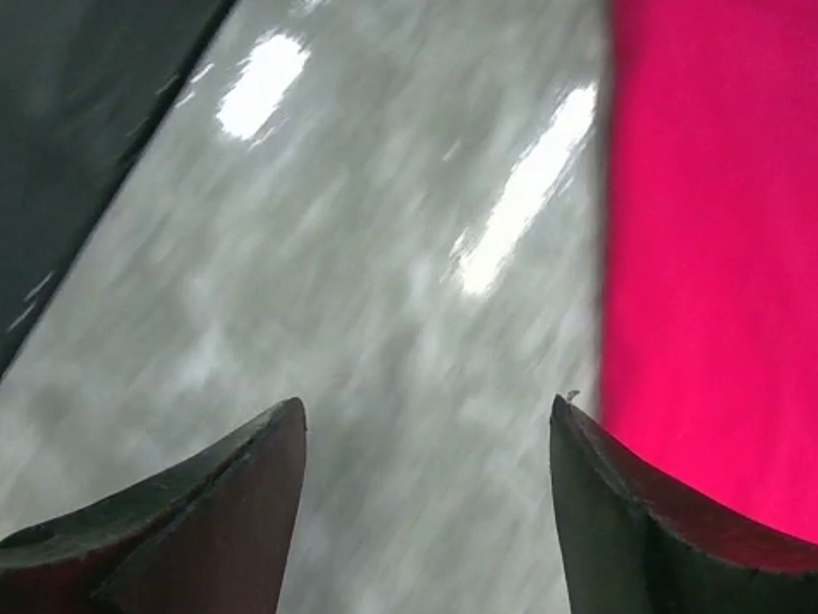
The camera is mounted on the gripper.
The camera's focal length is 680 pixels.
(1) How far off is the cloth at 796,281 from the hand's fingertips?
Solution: ~17 cm
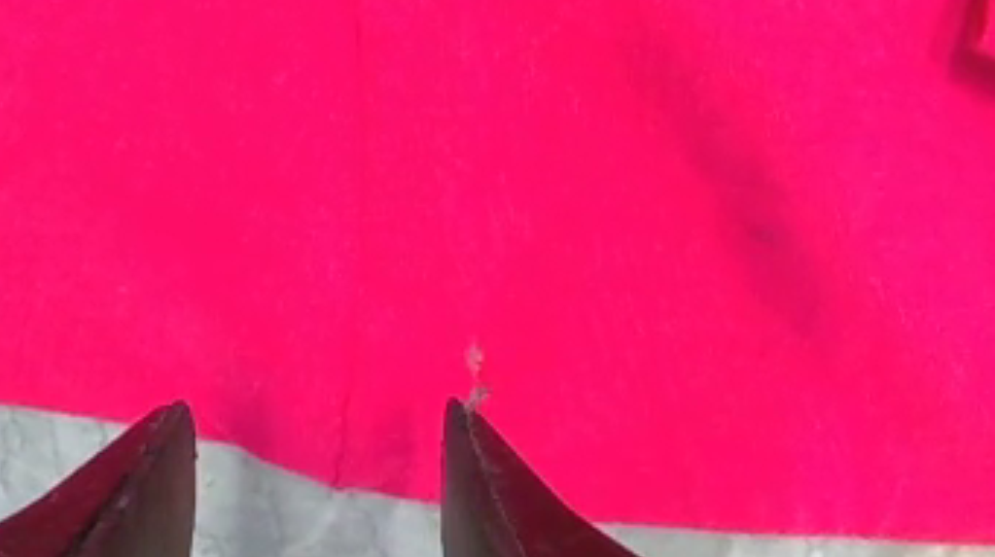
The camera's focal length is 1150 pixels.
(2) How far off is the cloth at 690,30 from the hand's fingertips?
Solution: ~8 cm
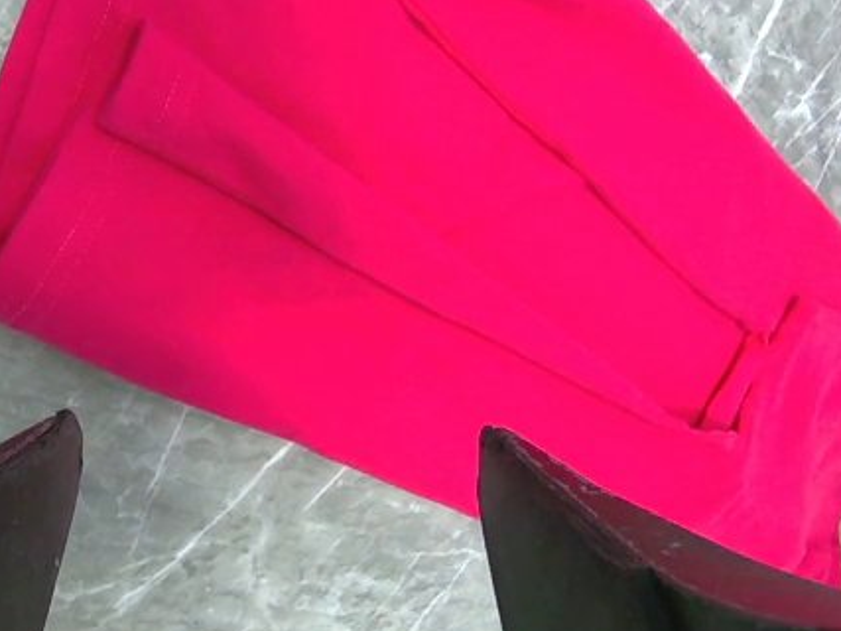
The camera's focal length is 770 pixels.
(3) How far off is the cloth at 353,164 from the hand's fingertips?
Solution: ~17 cm
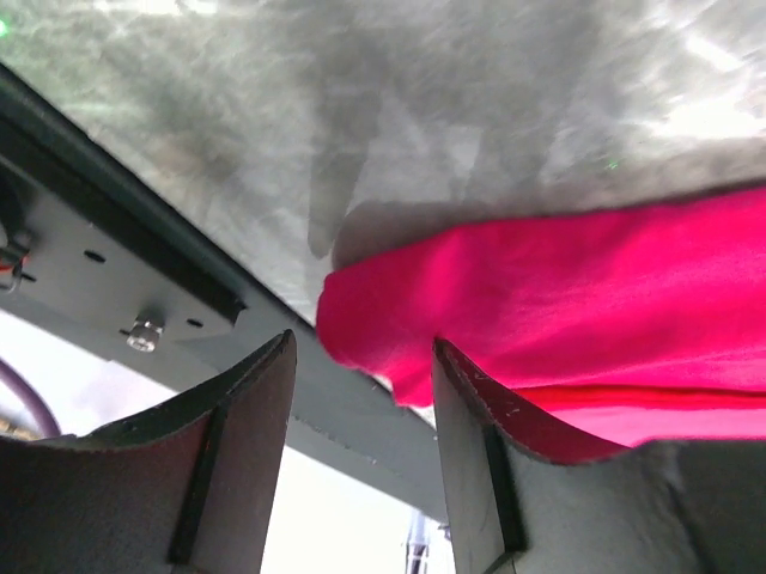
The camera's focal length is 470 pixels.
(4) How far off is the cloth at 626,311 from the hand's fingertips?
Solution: ~8 cm
